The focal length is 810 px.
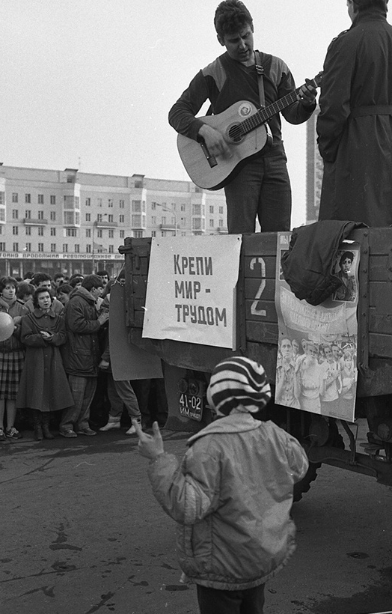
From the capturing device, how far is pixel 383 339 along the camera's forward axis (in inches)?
145

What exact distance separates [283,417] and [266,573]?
2.10m

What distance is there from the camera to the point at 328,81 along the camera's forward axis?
15.5 ft

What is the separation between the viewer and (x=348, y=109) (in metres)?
4.71

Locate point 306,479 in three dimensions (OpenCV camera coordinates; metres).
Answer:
(0.78, 1.22, 5.75)

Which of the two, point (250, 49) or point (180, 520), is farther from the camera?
point (250, 49)

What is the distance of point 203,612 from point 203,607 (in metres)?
0.03

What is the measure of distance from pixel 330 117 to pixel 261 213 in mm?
1228

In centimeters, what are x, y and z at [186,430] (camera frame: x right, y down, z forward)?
(-7, 87, 570)

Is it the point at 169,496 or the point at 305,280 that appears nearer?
the point at 169,496

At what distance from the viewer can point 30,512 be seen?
6165 mm

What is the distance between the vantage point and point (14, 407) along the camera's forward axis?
920cm

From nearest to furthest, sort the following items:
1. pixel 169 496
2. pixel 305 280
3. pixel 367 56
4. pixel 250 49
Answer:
pixel 169 496 < pixel 305 280 < pixel 367 56 < pixel 250 49

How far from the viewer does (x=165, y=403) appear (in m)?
10.2

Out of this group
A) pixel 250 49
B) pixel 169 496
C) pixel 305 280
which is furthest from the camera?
pixel 250 49

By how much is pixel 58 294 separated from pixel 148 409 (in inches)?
113

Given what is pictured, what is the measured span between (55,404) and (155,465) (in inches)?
256

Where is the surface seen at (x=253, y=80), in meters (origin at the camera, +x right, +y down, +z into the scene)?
(0.40, -1.59, 5.69)

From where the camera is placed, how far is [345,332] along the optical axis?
387 centimetres

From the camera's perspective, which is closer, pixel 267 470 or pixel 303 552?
pixel 267 470

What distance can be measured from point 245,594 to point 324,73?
10.1ft

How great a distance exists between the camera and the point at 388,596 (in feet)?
14.8

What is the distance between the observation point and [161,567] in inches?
195
